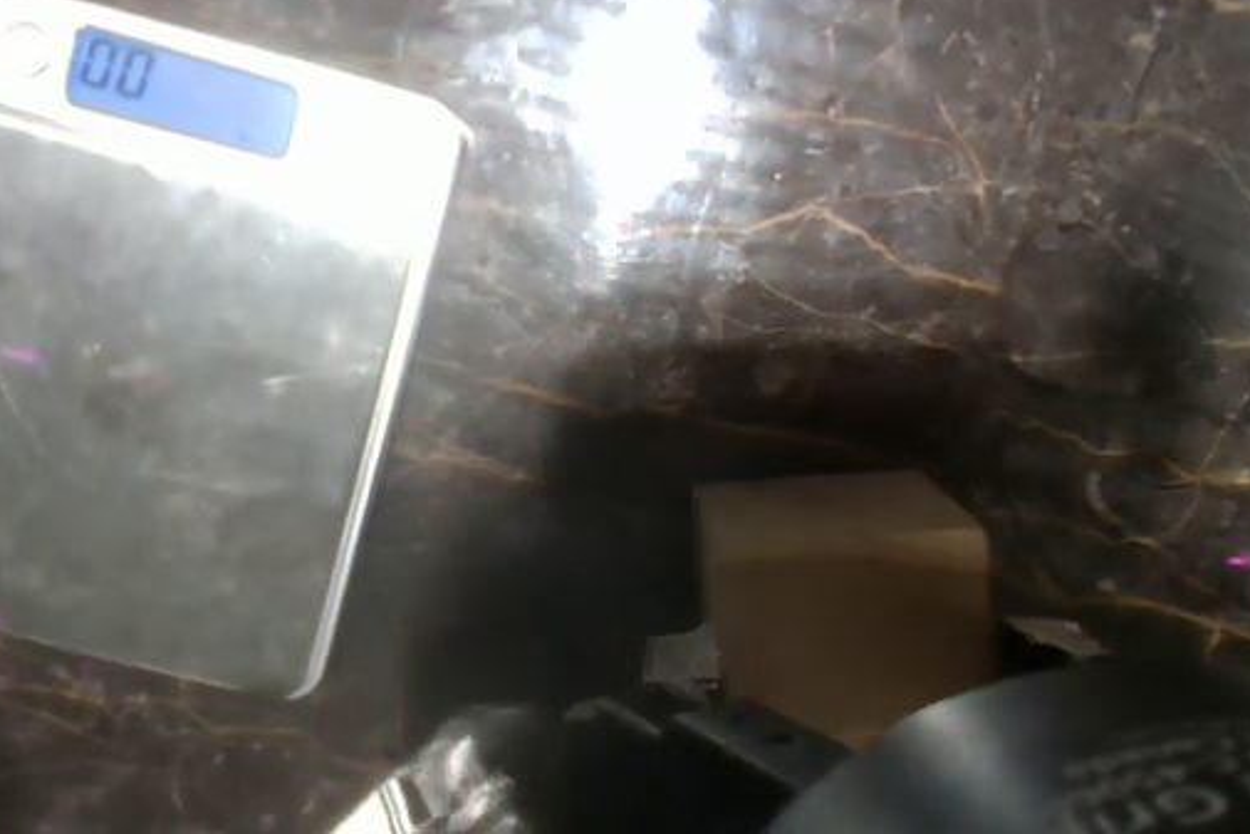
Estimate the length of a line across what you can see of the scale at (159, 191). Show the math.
True size ≈ 12.4 cm
Edges: (37, 640), (195, 34)
Size in pixels = √((195 − 37)² + (640 − 34)²) = 626 px
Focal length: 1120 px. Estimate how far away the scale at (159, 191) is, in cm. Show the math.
Distance from the camera = focal length × true size ÷ size in pixels = 1120 × 12.4 ÷ 626 = 22.2 cm
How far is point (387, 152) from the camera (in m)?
0.223
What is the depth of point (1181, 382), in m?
0.242
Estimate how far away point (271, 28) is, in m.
0.224
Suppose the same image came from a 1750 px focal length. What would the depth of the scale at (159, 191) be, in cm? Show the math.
Distance from the camera = focal length × true size ÷ size in pixels = 1750 × 12.4 ÷ 626 = 34.7 cm
